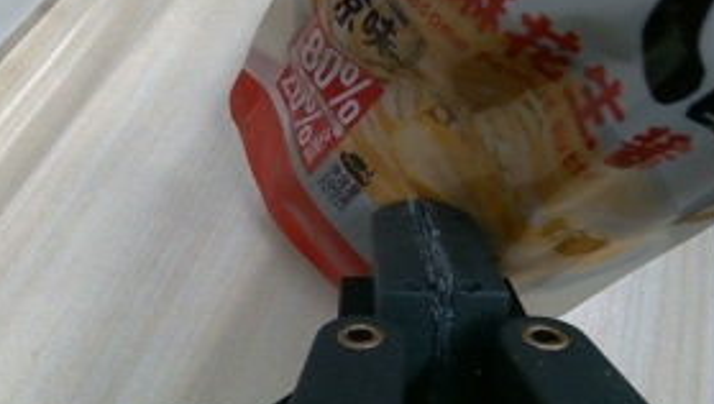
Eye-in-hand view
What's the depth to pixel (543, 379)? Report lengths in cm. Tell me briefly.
Seen from the camera, pixel (543, 379) lies at a depth of 6.0 cm.
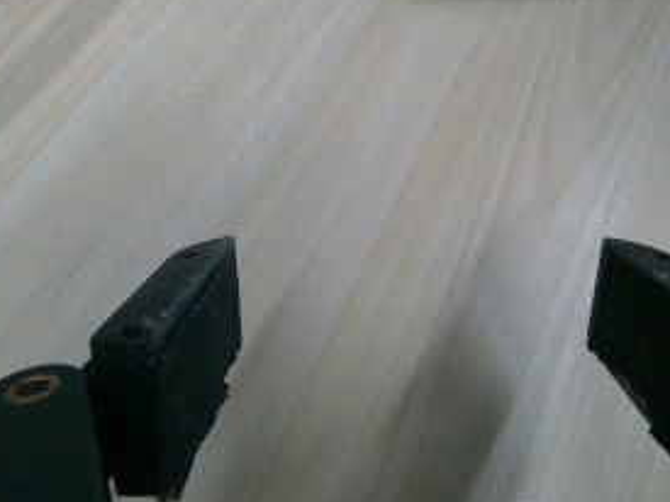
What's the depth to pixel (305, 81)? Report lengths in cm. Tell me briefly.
Seen from the camera, pixel (305, 81) lies at a depth of 14.3 cm.
